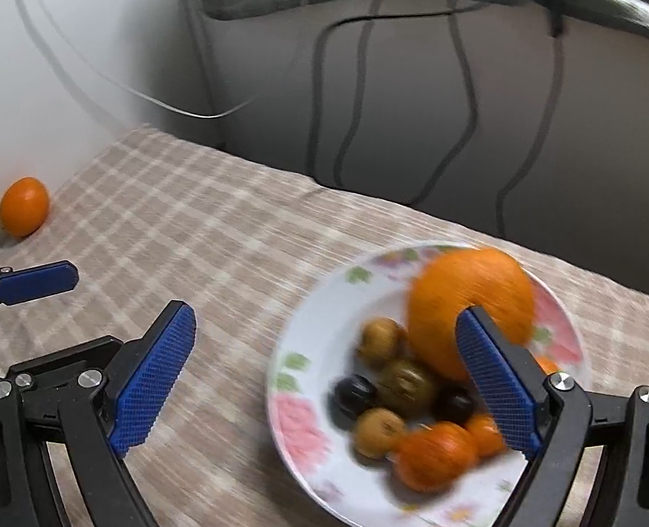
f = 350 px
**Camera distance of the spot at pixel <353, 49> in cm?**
32.8

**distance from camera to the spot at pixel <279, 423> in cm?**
16.1

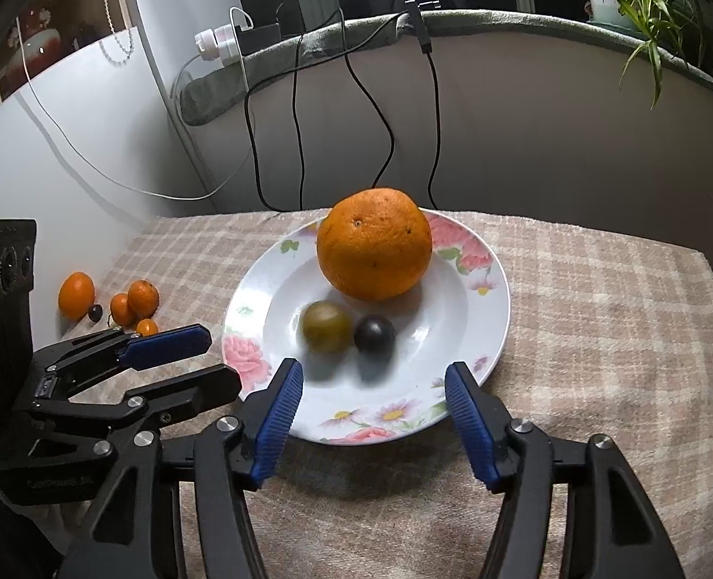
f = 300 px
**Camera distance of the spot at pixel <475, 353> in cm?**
13.7

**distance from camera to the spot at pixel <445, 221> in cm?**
20.1

